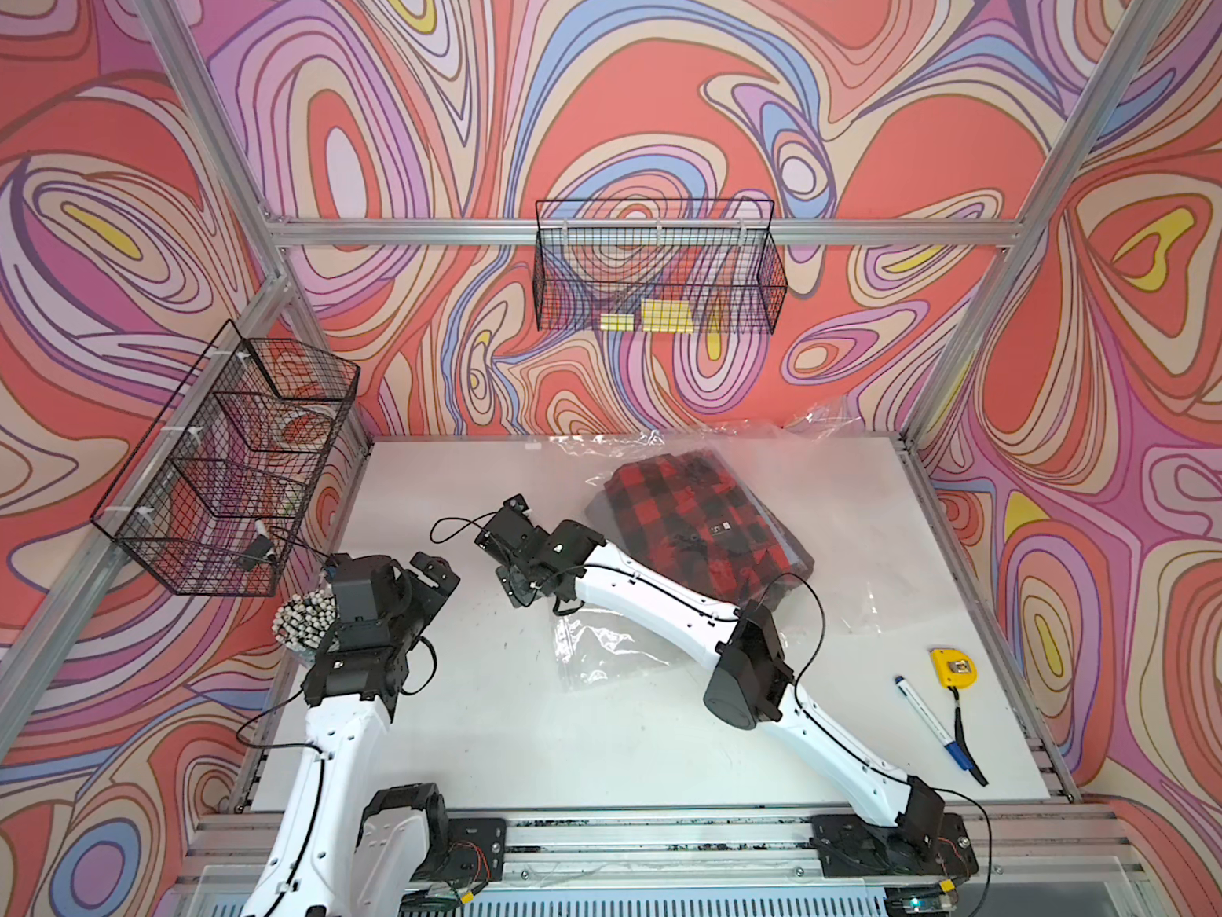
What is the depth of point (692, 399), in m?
1.20
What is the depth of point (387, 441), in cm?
126.1
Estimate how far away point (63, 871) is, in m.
0.58
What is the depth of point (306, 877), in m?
0.41
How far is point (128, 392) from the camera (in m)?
0.67
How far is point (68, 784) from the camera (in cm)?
59.2
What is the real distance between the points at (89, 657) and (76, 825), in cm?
16.9
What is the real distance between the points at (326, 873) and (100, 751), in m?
0.42
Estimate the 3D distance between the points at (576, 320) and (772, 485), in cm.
50.0
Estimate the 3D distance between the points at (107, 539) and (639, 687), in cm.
69.0
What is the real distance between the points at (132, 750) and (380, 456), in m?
0.68
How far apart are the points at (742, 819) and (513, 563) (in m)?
0.47
